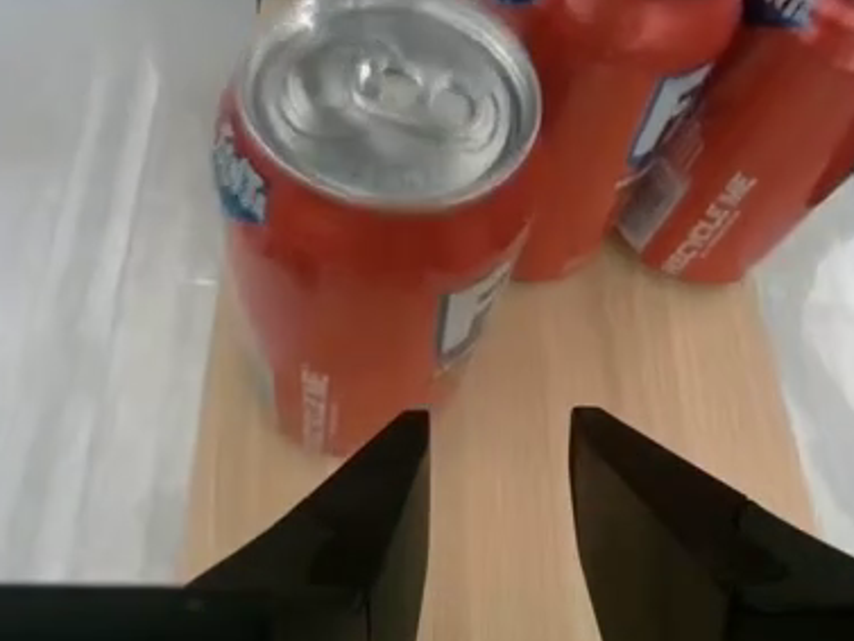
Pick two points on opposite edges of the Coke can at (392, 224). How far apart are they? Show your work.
True span ~ 5.4 cm
Endpoints: (223, 209), (523, 236)
Span in pixels = sqrt((523 - 223)**2 + (236 - 209)**2) = 301 px
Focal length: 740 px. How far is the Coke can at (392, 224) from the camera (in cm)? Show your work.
Distance = focal length * true span / span in pixels = 740 * 5.4 / 301 = 13.3 cm
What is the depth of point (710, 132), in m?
0.208
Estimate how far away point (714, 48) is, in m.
0.171
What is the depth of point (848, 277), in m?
0.344
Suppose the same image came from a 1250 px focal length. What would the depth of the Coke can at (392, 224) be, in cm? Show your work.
Distance = focal length * true span / span in pixels = 1250 * 5.4 / 301 = 22.4 cm
